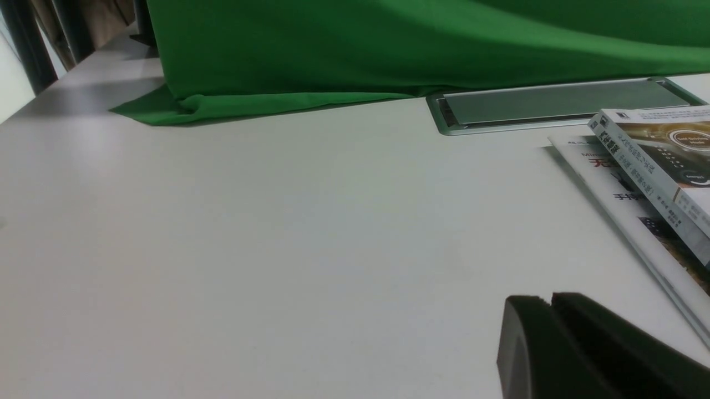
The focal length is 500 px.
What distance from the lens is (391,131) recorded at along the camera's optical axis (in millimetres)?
547

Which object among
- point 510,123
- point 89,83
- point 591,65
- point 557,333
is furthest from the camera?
point 89,83

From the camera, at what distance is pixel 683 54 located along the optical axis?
0.62m

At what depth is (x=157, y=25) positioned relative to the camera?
0.55 metres

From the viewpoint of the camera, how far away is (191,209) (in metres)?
0.45

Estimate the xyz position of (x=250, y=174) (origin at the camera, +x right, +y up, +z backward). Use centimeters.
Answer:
(-10.6, 3.1, -49.7)

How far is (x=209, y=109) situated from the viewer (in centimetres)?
59.6

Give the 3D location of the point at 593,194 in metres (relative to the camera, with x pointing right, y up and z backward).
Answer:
(0.194, 0.009, -0.413)

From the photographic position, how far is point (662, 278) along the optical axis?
0.33m

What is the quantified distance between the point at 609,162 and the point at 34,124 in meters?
0.68

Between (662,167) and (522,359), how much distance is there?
0.34m

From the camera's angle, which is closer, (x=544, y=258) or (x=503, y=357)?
(x=503, y=357)

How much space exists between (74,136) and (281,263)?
0.39 metres

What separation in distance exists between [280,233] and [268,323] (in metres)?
0.10

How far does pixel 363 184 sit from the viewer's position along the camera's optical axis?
1.519ft

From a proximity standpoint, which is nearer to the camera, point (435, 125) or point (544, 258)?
point (544, 258)

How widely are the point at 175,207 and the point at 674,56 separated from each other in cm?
60.2

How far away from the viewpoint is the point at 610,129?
1.456 ft

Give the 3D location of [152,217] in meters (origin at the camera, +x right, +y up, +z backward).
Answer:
(-0.183, -0.011, -0.448)

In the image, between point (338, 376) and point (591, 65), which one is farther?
point (591, 65)

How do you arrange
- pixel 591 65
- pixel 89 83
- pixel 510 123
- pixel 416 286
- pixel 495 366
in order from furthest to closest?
pixel 89 83 > pixel 591 65 > pixel 510 123 > pixel 416 286 > pixel 495 366

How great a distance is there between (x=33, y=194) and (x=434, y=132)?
41.3 cm

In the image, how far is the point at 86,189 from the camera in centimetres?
50.1
